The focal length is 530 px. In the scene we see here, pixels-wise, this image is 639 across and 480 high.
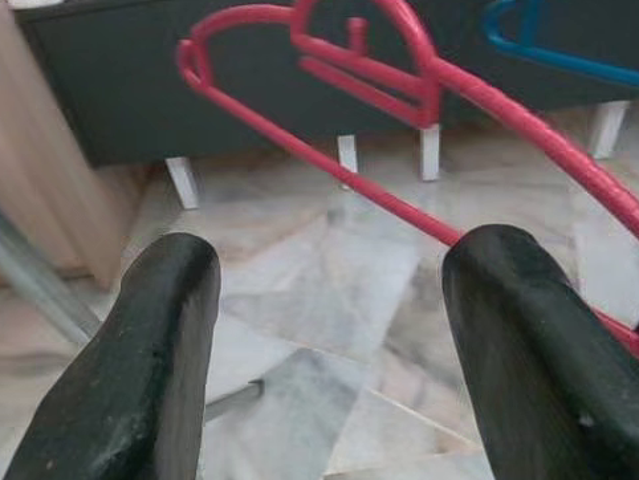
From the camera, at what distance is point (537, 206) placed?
1168 millimetres

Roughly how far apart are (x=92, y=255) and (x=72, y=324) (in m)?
0.73

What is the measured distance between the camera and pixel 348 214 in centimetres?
121.7

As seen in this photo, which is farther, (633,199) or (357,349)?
(357,349)

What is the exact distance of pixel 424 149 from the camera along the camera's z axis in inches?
47.69

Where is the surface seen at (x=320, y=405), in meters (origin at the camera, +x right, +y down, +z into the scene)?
(0.000, 0.270, 0.871)

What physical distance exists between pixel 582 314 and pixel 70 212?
3.428ft

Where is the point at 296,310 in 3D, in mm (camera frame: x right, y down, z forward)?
(-45, 137, 1021)

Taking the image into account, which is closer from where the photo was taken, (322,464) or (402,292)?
(322,464)

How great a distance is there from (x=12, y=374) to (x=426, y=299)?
79.2cm

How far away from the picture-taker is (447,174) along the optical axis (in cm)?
128.7

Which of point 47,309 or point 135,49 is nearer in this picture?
point 47,309

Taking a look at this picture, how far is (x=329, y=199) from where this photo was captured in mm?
1261

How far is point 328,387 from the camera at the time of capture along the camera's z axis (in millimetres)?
893

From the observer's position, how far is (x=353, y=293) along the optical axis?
1.04 metres

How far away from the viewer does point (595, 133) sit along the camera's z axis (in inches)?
47.52

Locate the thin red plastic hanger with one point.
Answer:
(423, 77)

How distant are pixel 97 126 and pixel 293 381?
2.002ft
